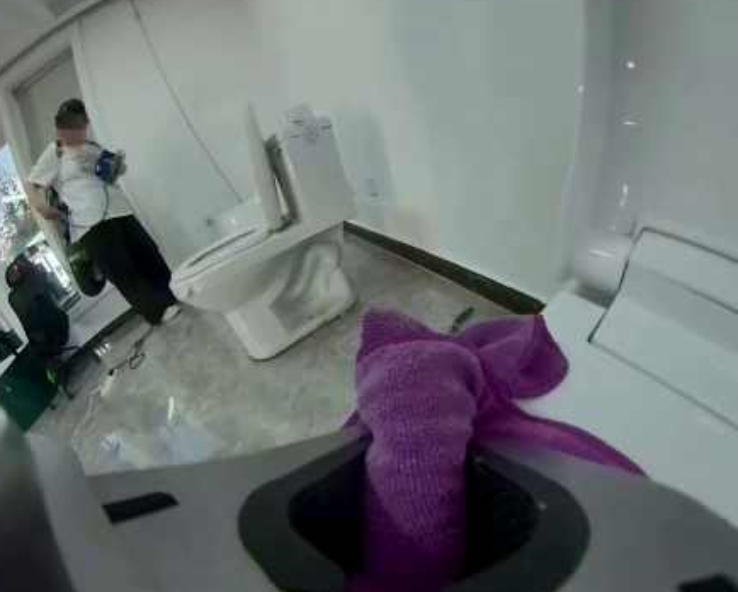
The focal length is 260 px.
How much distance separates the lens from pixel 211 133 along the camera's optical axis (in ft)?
6.37

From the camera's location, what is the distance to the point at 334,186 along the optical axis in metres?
0.80

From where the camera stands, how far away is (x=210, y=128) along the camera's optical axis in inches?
75.34

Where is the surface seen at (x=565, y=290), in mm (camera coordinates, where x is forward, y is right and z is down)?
(148, 137, -5)

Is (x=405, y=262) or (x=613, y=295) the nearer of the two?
(x=613, y=295)

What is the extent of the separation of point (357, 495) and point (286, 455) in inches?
1.09

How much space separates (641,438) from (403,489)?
0.12 meters

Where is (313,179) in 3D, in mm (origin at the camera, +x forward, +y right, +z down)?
(764, -178, -357)

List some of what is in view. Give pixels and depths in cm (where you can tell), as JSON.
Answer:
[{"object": "person", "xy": [79, 198]}, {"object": "cloth", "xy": [424, 412], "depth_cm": 7.5}]

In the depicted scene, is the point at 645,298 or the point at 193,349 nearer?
the point at 645,298

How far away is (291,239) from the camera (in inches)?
31.74

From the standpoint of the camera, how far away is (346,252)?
1610 millimetres

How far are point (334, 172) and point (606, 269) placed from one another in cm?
80.6

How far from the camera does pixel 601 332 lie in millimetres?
113

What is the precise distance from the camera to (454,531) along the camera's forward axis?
0.200 ft

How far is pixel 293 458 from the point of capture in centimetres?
7.3

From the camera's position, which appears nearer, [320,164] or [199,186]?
[320,164]

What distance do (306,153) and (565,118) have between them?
2.219 feet
